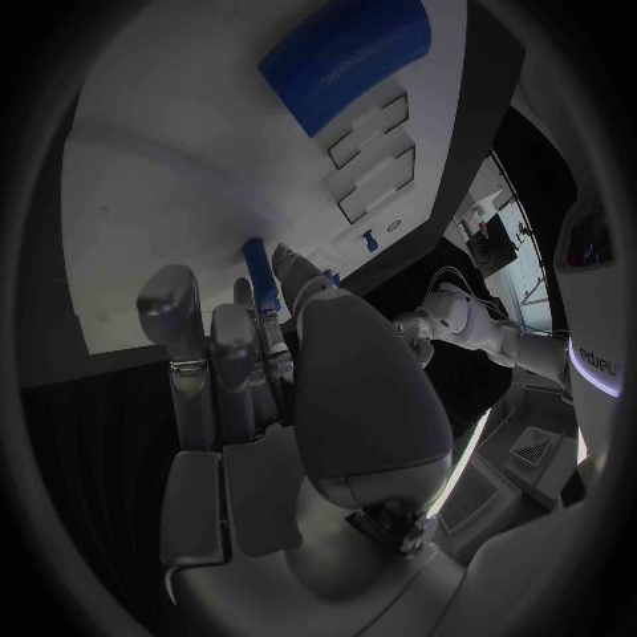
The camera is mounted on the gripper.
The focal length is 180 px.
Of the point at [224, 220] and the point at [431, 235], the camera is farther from the point at [431, 235].
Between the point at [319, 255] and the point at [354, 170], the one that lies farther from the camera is the point at [319, 255].
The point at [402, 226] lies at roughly 251 mm from the camera.
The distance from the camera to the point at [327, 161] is 103 mm.
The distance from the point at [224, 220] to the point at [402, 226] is 261 mm.
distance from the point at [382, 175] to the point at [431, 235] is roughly 409 mm
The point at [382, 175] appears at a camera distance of 111 mm.
